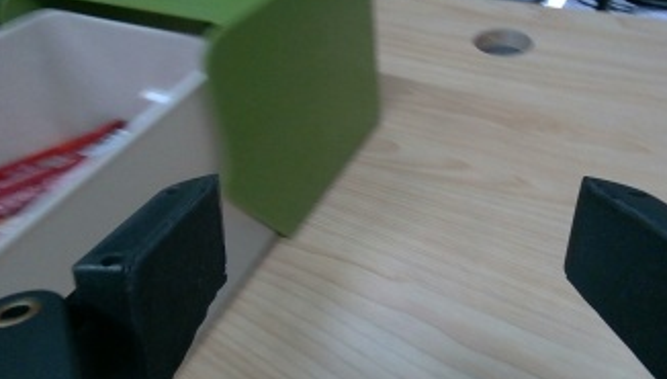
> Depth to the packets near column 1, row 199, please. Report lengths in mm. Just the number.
209
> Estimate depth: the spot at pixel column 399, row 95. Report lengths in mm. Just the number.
345
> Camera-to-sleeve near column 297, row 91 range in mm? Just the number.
218
